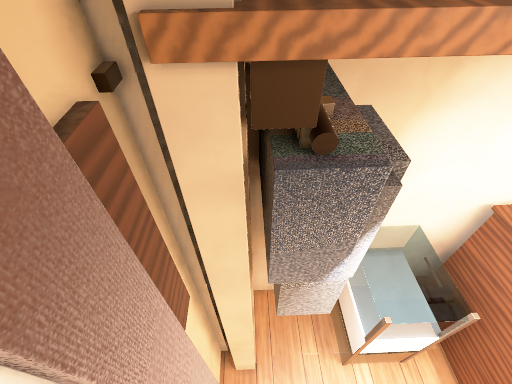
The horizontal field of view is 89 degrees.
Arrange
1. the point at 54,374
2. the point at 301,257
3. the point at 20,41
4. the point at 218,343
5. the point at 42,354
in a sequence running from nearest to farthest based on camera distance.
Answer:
the point at 42,354
the point at 54,374
the point at 20,41
the point at 301,257
the point at 218,343

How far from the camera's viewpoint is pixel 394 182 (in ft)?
1.957

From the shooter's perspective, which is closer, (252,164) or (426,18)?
(426,18)

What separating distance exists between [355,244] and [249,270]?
0.389 m

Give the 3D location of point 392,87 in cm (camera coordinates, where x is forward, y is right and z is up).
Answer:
(104.7, 54.8, 42.0)

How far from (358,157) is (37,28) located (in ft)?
1.780

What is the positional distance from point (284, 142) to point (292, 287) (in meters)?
0.721

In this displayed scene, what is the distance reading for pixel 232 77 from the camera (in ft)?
1.321

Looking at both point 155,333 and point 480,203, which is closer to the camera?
point 155,333

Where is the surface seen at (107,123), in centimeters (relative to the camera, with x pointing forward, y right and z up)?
(44.3, -25.2, 11.6)

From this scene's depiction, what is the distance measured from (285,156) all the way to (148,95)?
0.334 metres

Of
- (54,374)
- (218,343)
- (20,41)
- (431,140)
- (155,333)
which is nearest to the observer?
(54,374)

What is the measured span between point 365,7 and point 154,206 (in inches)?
25.64

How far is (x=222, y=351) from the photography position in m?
2.027

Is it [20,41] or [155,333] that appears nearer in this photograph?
[20,41]

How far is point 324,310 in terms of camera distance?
1271 millimetres

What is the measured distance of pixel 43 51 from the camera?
35.3 cm

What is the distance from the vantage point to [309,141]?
0.531 m

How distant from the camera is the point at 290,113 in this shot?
0.461 metres

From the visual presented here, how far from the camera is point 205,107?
43.6 cm

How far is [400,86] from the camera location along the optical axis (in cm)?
104.5

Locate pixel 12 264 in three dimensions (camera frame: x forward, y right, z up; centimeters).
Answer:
(20.5, -19.1, -5.7)

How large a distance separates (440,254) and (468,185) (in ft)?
2.605
